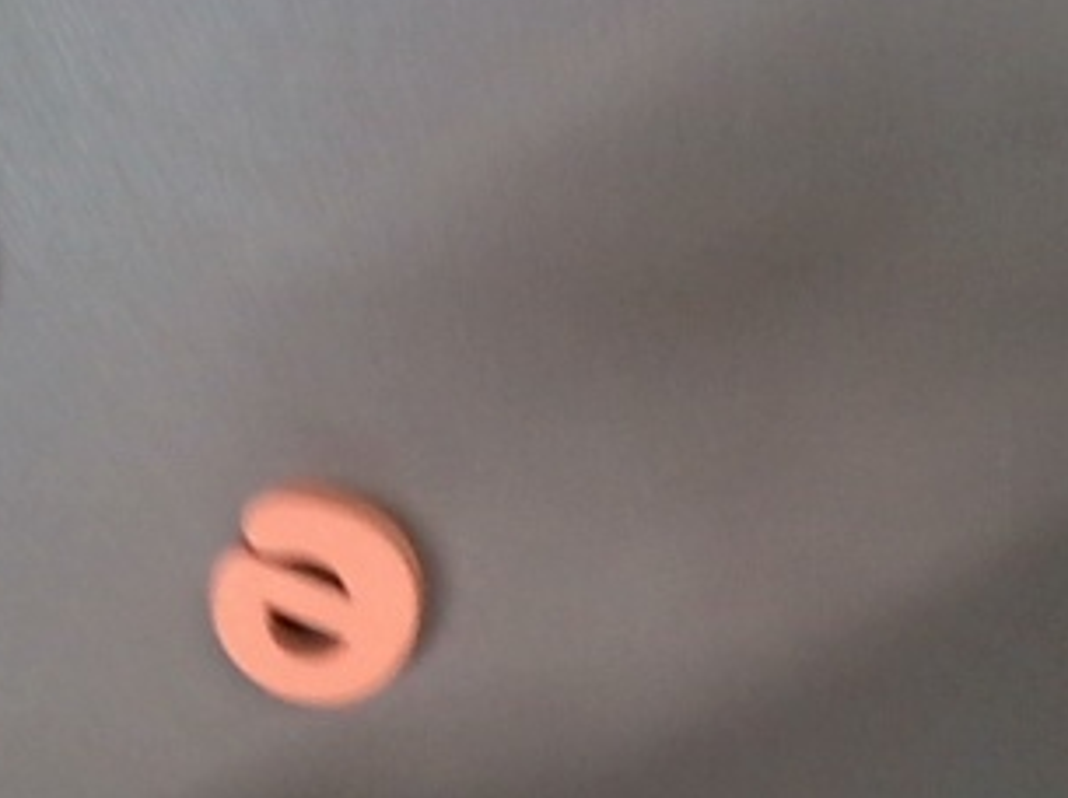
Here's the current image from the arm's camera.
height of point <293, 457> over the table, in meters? About 0.000m
